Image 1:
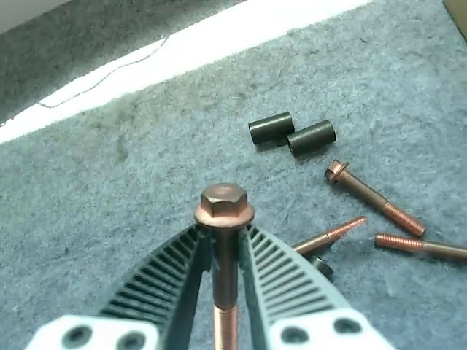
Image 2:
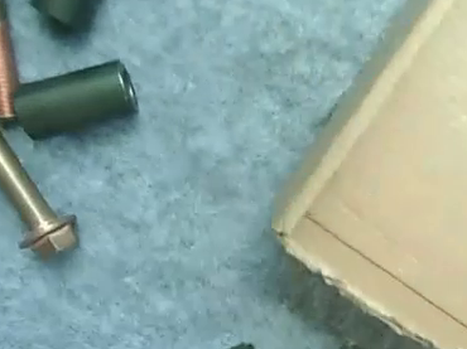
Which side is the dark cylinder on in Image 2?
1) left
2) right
1)
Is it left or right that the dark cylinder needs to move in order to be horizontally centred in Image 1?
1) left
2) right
1)
